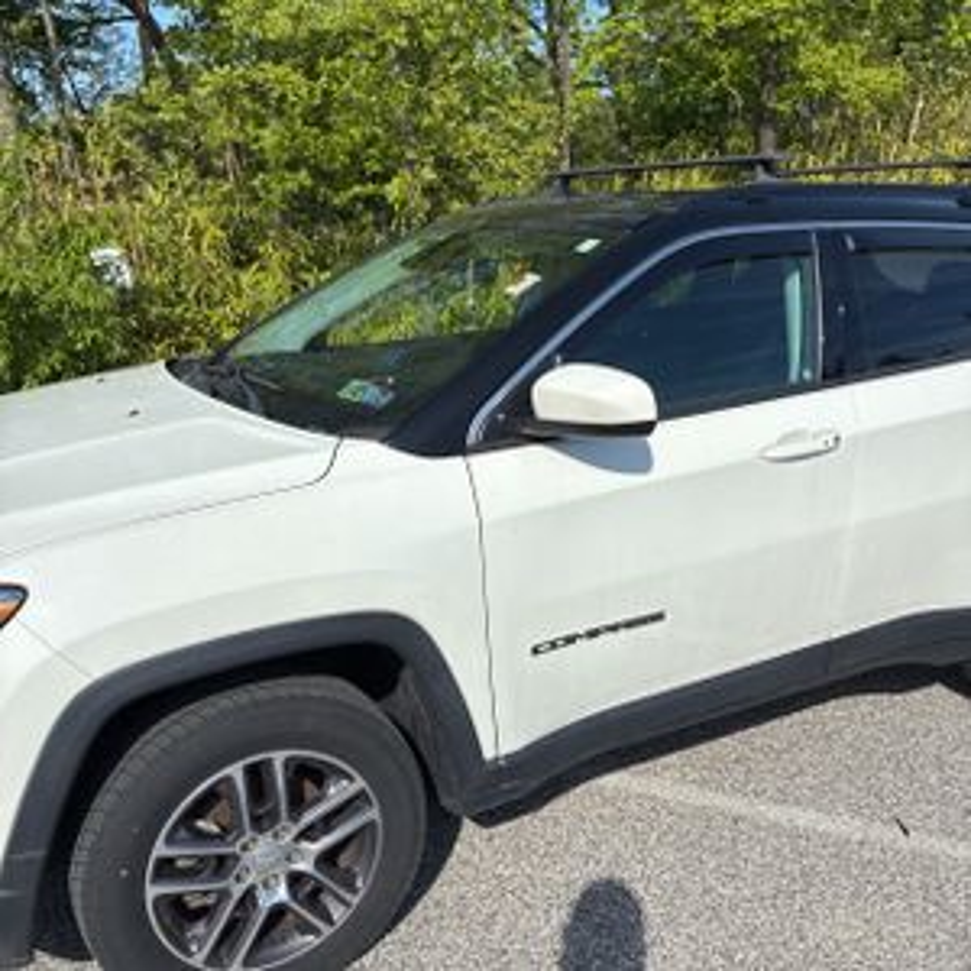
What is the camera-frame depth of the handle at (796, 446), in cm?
237.0
